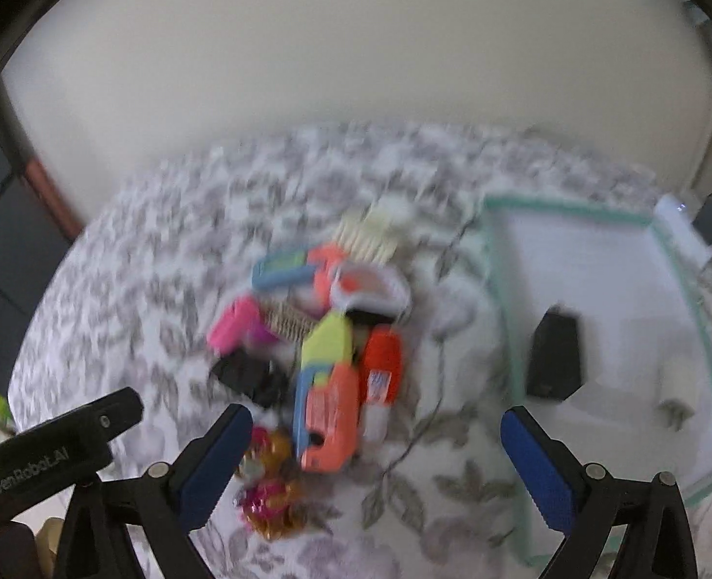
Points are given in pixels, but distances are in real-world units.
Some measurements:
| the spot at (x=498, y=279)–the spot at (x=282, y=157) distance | 35.6 centimetres |
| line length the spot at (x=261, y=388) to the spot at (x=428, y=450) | 11.5 centimetres |
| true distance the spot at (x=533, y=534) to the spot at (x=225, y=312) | 26.2 centimetres |
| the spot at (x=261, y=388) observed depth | 17.9 centimetres |
